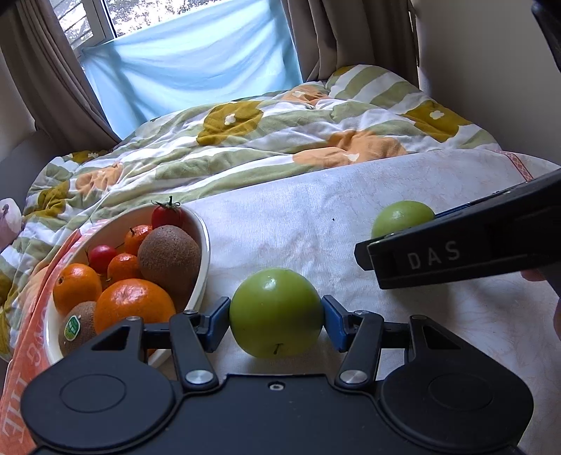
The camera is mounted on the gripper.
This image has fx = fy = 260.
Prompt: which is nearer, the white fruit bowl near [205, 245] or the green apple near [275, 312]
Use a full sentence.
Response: Depth-wise, of the white fruit bowl near [205, 245] and the green apple near [275, 312], the nearer is the green apple.

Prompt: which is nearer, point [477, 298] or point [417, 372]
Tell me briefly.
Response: Depth-wise, of point [477, 298] and point [417, 372], the nearer is point [417, 372].

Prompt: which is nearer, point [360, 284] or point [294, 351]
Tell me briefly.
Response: Depth-wise, of point [360, 284] and point [294, 351], the nearer is point [294, 351].

